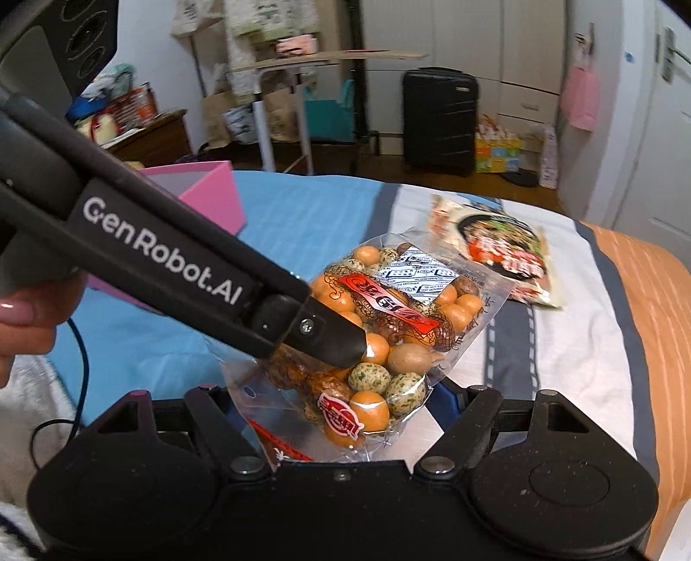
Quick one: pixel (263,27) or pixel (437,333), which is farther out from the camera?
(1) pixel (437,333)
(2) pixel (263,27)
(2) pixel (263,27)
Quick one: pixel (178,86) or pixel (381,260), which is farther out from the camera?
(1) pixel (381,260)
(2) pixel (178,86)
(2) pixel (178,86)
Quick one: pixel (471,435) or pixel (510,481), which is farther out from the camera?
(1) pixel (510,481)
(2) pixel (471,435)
(2) pixel (471,435)
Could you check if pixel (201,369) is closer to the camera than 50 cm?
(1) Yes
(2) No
(1) Yes
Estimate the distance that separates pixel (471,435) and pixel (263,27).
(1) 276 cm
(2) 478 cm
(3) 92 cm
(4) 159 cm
(4) 159 cm
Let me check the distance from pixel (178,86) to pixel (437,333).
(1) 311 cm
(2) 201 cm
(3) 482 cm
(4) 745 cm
(2) 201 cm
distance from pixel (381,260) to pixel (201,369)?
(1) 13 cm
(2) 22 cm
(2) 22 cm
